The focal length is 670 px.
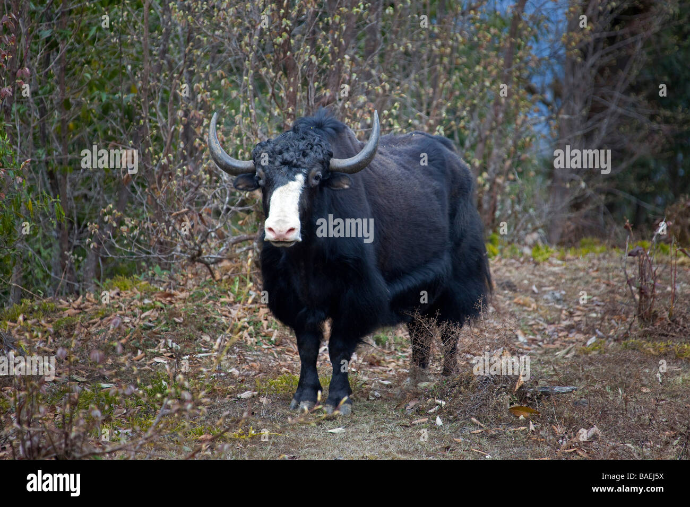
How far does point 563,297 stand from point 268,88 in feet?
16.1

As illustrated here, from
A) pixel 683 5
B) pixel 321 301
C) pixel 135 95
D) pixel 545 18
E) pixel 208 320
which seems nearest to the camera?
pixel 321 301

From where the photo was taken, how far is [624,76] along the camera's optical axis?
15.2 meters

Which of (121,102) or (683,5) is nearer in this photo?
(121,102)

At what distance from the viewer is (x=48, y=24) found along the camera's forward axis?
880 centimetres

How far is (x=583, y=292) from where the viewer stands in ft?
29.1

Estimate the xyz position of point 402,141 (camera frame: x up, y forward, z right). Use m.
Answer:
(1.22, 7.23, 0.62)

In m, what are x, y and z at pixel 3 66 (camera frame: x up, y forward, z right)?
(1.61, 5.70, -2.92)

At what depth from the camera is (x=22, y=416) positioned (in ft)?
13.8

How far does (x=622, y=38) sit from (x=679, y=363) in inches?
455

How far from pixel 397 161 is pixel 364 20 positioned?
3.18 metres

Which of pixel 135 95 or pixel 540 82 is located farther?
pixel 540 82

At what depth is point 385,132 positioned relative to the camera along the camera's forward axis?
30.8 ft

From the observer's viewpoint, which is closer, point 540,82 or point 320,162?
point 320,162

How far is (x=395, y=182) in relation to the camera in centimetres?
636

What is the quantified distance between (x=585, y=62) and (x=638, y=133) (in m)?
2.19

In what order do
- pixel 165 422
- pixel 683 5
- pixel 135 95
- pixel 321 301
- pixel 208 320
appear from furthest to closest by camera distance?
pixel 683 5 → pixel 135 95 → pixel 208 320 → pixel 321 301 → pixel 165 422

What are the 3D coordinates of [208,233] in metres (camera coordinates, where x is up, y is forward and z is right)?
(0.25, 8.15, -1.66)

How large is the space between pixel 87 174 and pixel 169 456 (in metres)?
6.57

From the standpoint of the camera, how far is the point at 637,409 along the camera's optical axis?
5.27 metres

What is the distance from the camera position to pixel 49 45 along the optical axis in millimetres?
9016

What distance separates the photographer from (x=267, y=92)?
984 centimetres
